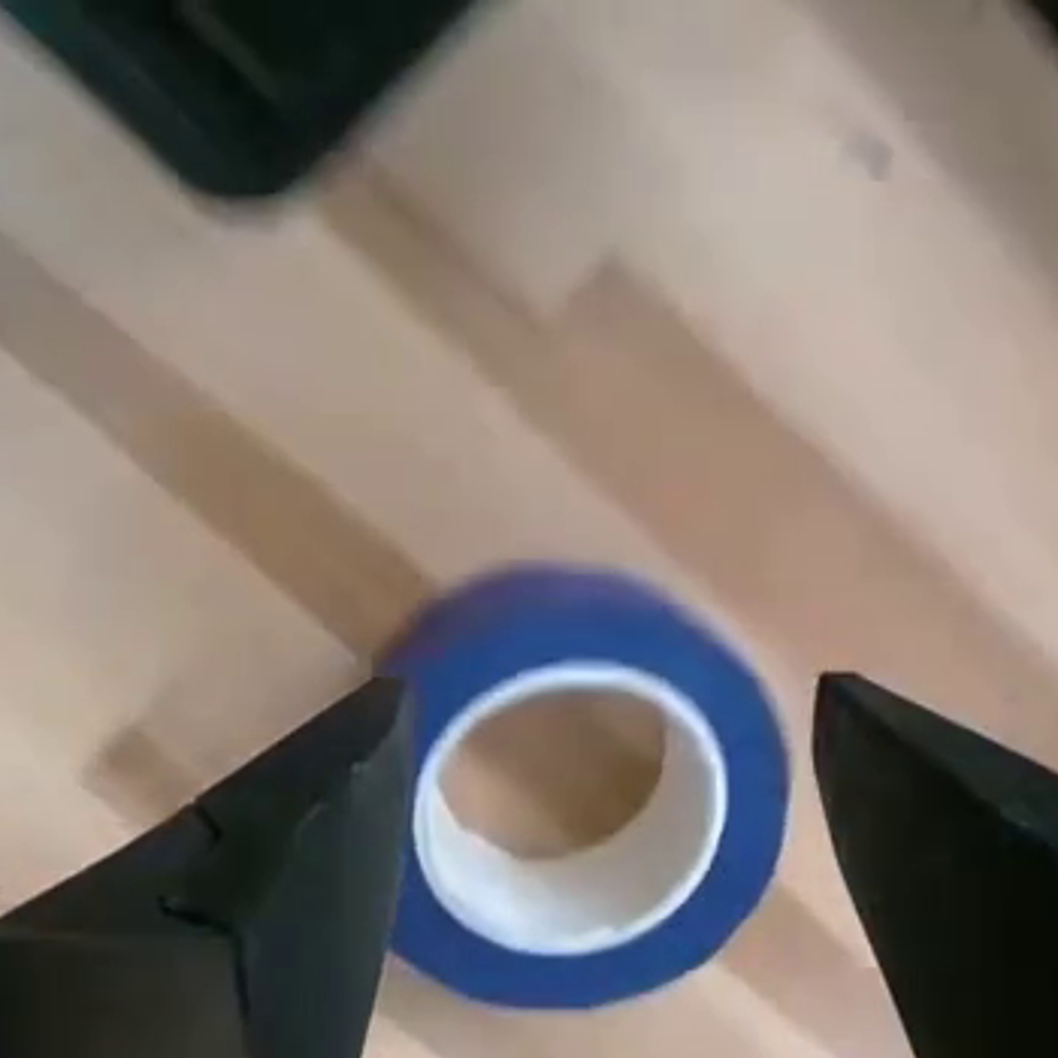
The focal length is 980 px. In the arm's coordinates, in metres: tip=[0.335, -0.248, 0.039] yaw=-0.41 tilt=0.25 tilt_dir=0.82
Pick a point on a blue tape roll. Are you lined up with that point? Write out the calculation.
Blue tape roll: at (590, 793)
Spot straight below the gripper: (606, 674)
Error right in the picture ≈ 0.002 m
Error up in the picture ≈ -0.027 m
Picture right, in the arm's axes = (cos(yaw), sin(yaw)) = (cos(-0.41), sin(-0.41)) = (0.917, -0.399)
Picture up, in the arm's axes = (-sin(yaw), cos(yaw)) = (0.399, 0.917)
Move = error right * picture right + error up * picture up = 0.002 * (0.917, -0.399) + (-0.027) * (0.399, 0.917) = (-0.009, -0.026) m
New position = tip + move = (0.335, -0.248) + (-0.009, -0.026) = (0.326, -0.274) m
Length of the move = sqrt((-0.009)^2 + (-0.026)^2) = 0.028 m
Lined up (within 0.02 m)? 0.028 >= 0.02, so no
